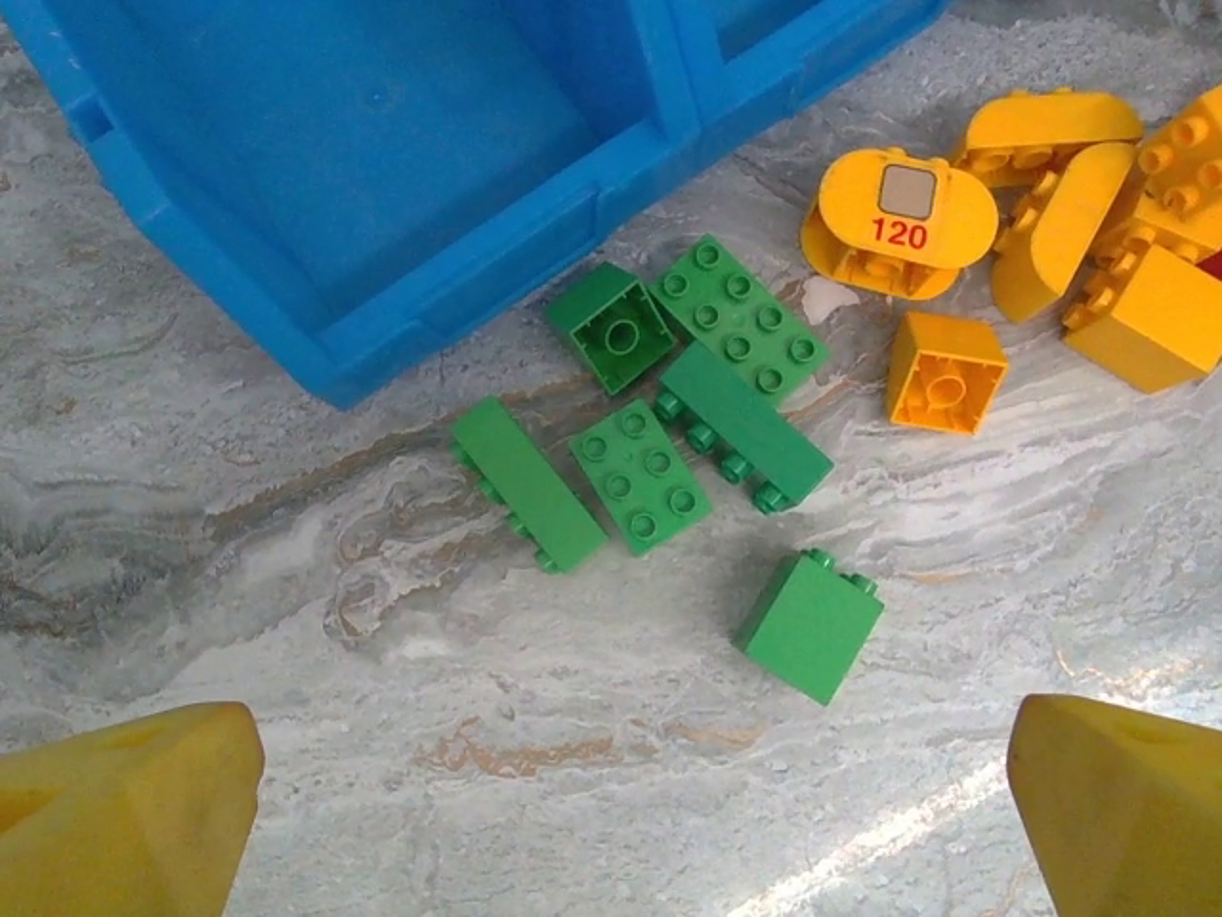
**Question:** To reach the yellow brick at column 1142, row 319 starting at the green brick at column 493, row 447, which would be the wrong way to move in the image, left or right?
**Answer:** Left.

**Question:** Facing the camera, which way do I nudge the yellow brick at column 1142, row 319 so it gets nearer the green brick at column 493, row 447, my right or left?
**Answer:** Right.

